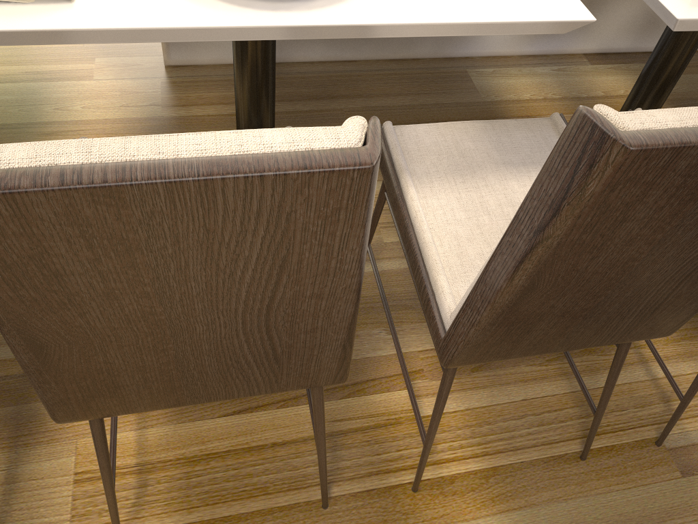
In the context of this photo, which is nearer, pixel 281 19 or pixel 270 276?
pixel 270 276

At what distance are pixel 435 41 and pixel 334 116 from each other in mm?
531

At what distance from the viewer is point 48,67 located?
1.96 metres

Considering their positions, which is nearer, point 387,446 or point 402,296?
point 387,446

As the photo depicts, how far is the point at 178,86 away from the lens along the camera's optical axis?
1.97 metres

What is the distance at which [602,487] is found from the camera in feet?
4.12

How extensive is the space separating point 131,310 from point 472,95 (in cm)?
173

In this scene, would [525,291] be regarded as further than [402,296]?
No

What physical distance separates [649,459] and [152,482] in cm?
104

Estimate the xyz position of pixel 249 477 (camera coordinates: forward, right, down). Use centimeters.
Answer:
(119, -20, 48)

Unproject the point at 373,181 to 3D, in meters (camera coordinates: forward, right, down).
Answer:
(0.51, 0.02, -0.05)

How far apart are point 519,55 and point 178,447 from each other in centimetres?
184

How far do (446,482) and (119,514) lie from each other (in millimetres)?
635

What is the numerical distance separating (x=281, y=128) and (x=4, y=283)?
28cm

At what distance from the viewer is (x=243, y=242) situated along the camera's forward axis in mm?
540

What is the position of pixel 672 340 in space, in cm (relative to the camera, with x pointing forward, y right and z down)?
(151, 81, 26)

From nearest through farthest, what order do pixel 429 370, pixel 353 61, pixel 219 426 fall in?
pixel 219 426 → pixel 429 370 → pixel 353 61

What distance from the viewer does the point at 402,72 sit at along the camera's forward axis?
2148 mm

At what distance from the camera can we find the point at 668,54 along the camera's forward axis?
5.41 feet

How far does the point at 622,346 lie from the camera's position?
3.54 feet

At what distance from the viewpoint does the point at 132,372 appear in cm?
72

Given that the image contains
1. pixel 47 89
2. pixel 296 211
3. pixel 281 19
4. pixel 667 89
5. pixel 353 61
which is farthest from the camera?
pixel 353 61

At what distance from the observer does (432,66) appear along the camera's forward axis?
219 centimetres
